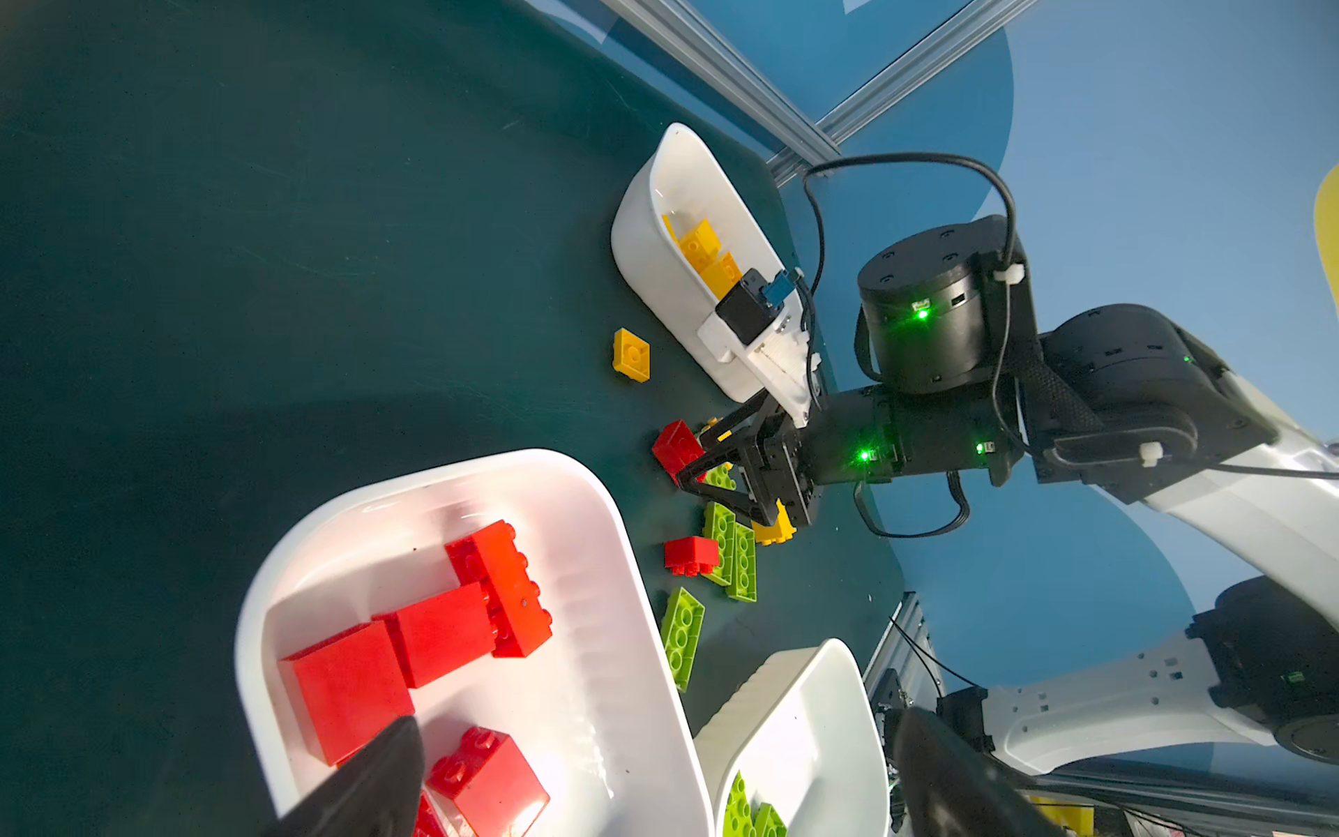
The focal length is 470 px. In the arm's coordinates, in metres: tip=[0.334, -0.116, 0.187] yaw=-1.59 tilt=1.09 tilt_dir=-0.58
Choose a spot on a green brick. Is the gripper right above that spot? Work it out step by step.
Green brick: at (681, 629)
Where the gripper would land: (395, 696)
Offset right in the image ≈ 0.199 m
Offset up in the image ≈ 0.031 m
Image right, in the arm's axes = (cos(yaw), sin(yaw)) = (cos(-1.59), sin(-1.59)) = (-0.019, -1.000)
Image up, in the arm's axes = (-sin(yaw), cos(yaw)) = (1.000, -0.019)
Move = offset right * image right + offset up * image up = 0.199 * (-0.019, -1.000) + 0.031 * (1.000, -0.019) = (0.027, -0.200) m
New position = tip + move = (0.334, -0.116) + (0.027, -0.200) = (0.361, -0.316) m
Distance to move = sqrt(0.027^2 + (-0.200)^2) = 0.202 m
Lined up (within 0.02 m)? 0.202 >= 0.02, so no
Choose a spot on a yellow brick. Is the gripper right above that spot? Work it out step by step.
Yellow brick: at (699, 245)
Where the gripper would land: (395, 696)
Offset right in the image ≈ 0.210 m
Offset up in the image ≈ 0.364 m
Image right, in the arm's axes = (cos(yaw), sin(yaw)) = (cos(-1.59), sin(-1.59)) = (-0.019, -1.000)
Image up, in the arm's axes = (-sin(yaw), cos(yaw)) = (1.000, -0.019)
Move = offset right * image right + offset up * image up = 0.210 * (-0.019, -1.000) + 0.364 * (1.000, -0.019) = (0.360, -0.217) m
New position = tip + move = (0.334, -0.116) + (0.360, -0.217) = (0.694, -0.333) m
Distance to move = sqrt(0.360^2 + (-0.217)^2) = 0.420 m
Lined up (within 0.02 m)? 0.420 >= 0.02, so no
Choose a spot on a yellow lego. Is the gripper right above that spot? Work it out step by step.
Yellow lego: at (630, 347)
Where the gripper would land: (395, 696)
Offset right in the image ≈ 0.136 m
Offset up in the image ≈ 0.226 m
Image right, in the arm's axes = (cos(yaw), sin(yaw)) = (cos(-1.59), sin(-1.59)) = (-0.019, -1.000)
Image up, in the arm's axes = (-sin(yaw), cos(yaw)) = (1.000, -0.019)
Move = offset right * image right + offset up * image up = 0.136 * (-0.019, -1.000) + 0.226 * (1.000, -0.019) = (0.223, -0.140) m
New position = tip + move = (0.334, -0.116) + (0.223, -0.140) = (0.557, -0.256) m
Distance to move = sqrt(0.223^2 + (-0.140)^2) = 0.263 m
Lined up (within 0.02 m)? 0.263 >= 0.02, so no
